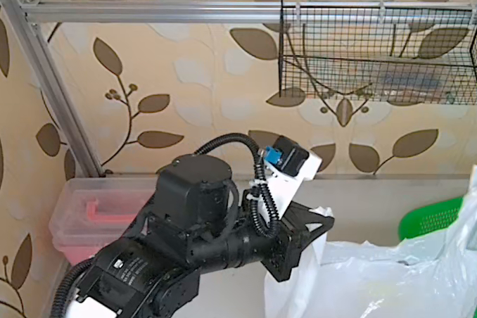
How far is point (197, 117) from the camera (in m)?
1.149
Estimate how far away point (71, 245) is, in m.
1.020
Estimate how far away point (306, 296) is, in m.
0.691
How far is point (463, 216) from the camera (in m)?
0.696
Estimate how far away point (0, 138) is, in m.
0.911
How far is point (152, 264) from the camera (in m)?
0.454
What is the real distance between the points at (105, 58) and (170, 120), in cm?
18.0
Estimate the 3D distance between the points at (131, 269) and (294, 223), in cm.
17.7
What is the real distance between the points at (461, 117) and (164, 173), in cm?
84.7
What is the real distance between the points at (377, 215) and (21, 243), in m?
0.688
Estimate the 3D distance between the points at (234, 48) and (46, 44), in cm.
36.7
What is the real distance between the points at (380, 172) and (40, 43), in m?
0.777
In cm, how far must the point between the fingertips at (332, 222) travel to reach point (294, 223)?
9.0
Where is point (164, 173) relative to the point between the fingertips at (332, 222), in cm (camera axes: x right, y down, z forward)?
-15.5, -4.1, -17.5
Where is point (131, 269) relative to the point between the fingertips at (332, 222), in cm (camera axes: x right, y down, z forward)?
-18.2, 4.4, -18.2
